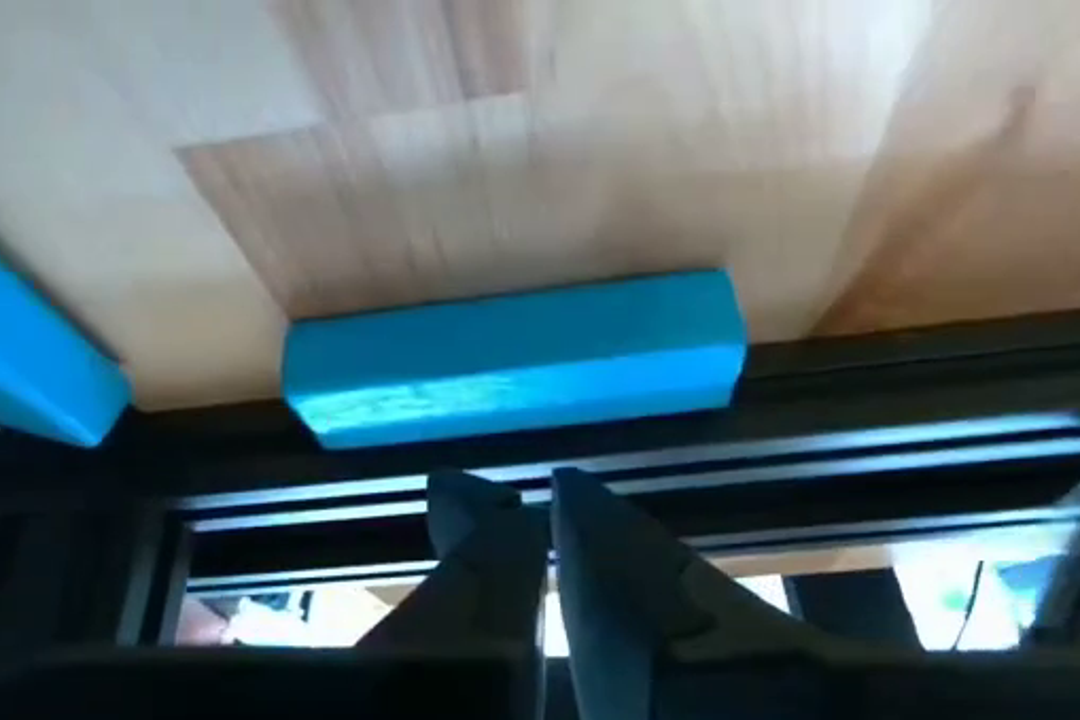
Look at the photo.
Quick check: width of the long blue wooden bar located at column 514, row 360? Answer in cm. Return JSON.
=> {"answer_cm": 2.5}
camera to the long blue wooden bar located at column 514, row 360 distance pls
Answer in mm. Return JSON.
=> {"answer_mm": 112}
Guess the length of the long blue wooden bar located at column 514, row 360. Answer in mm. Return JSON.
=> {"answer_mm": 76}
